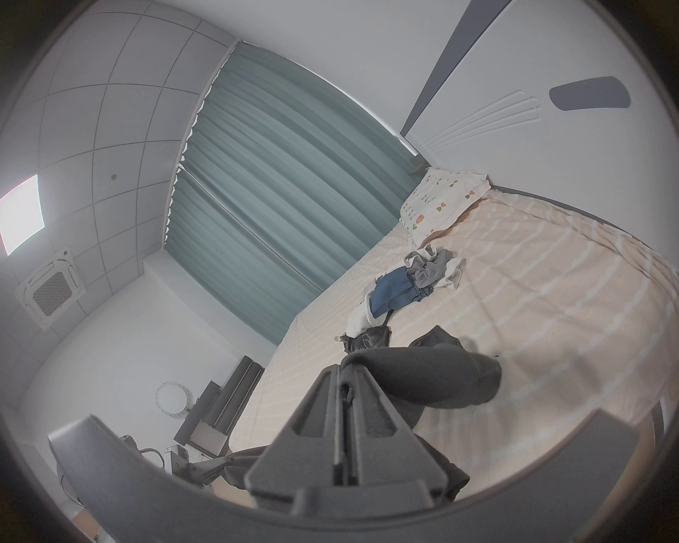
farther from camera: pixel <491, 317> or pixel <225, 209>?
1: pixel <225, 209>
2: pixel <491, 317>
1
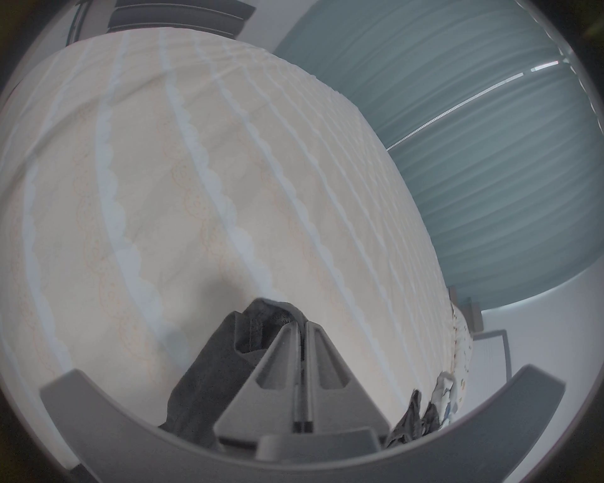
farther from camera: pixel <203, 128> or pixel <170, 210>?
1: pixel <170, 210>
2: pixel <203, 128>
2
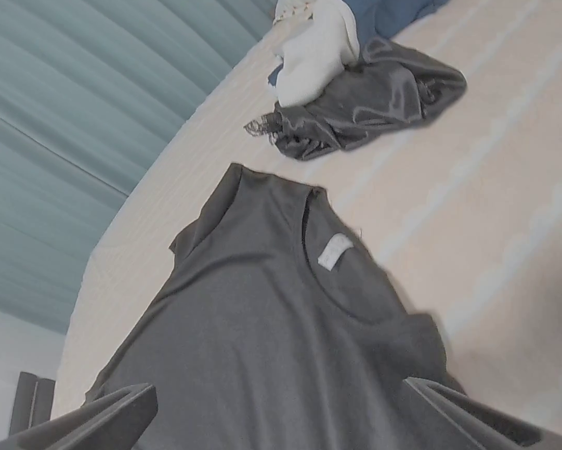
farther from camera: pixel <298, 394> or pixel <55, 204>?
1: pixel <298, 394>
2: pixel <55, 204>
2
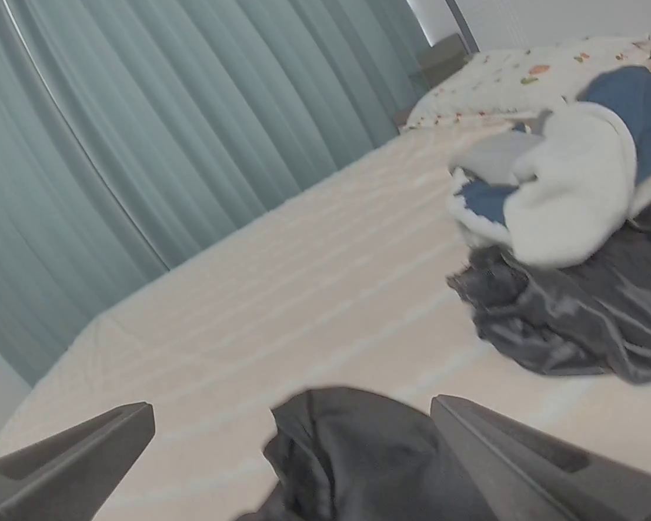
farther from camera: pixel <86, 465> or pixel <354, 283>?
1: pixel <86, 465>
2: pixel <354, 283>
2
